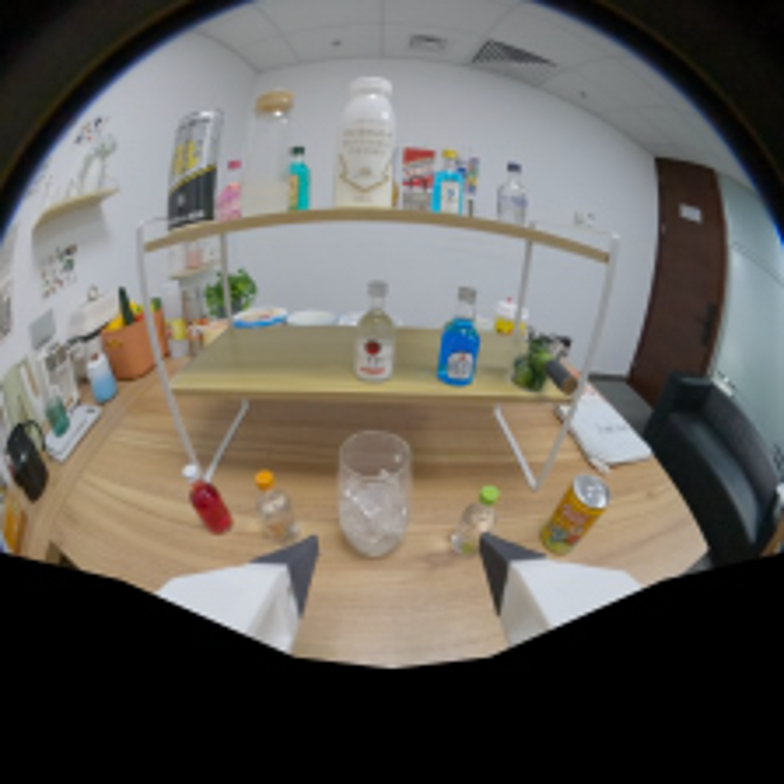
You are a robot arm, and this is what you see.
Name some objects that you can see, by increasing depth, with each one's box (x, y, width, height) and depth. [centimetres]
- yellow beverage can: [539, 476, 70, 80], 25.8 cm
- red liquid bottle: [182, 466, 49, 66], 27.1 cm
- green-capped clear bottle: [452, 486, 48, 70], 27.5 cm
- blue liquor bottle: [290, 147, 22, 63], 28.2 cm
- clear liquor bottle: [354, 280, 42, 102], 28.4 cm
- blue liquor bottle: [438, 287, 42, 98], 29.0 cm
- blue liquor bottle: [430, 150, 36, 64], 29.4 cm
- white bottle: [497, 161, 31, 67], 29.9 cm
- clear glass with ice: [340, 430, 70, 126], 30.2 cm
- two-tier wooden shelf: [136, 210, 484, 280], 34.4 cm
- green potted plant: [203, 270, 53, 48], 129.6 cm

